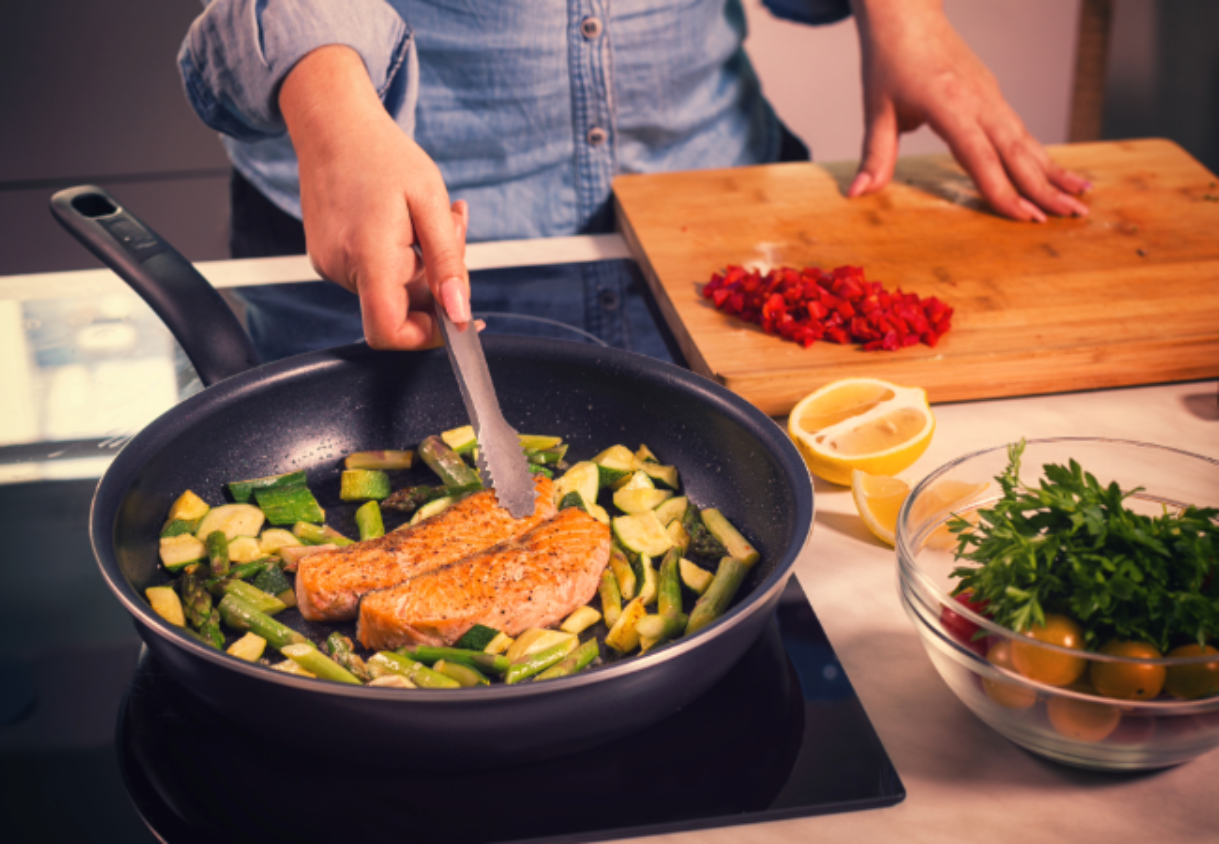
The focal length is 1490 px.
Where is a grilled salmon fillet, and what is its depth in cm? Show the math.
Pixel: (409, 552)
Endpoints: (297, 599), (552, 494)
Apparent size = √((552 − 297)² + (599 − 494)²) = 276 px
Real size ≈ 11.2 cm
Distance = focal length × real size / apparent size = 1490 × 11.2 / 276 = 60.5 cm
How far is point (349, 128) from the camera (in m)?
0.67
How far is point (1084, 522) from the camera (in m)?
0.49
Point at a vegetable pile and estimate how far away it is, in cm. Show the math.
Pixel: (299, 527)
Endpoints: (147, 589), (754, 556)
Apparent size = √((754 − 147)² + (589 − 556)²) = 608 px
Real size ≈ 24.5 cm
Distance = focal length × real size / apparent size = 1490 × 24.5 / 608 = 60.0 cm
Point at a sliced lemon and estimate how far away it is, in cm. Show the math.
Pixel: (861, 428)
Endpoints: (790, 434), (934, 421)
Apparent size = √((934 − 790)² + (434 − 421)²) = 145 px
Real size ≈ 6.3 cm
Distance = focal length × real size / apparent size = 1490 × 6.3 / 145 = 64.7 cm
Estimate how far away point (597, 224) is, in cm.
95.4
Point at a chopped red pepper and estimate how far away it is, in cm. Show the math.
Pixel: (829, 306)
Endpoints: (704, 287), (951, 325)
Apparent size = √((951 − 704)² + (325 − 287)²) = 250 px
Real size ≈ 12.3 cm
Distance = focal length × real size / apparent size = 1490 × 12.3 / 250 = 73.3 cm
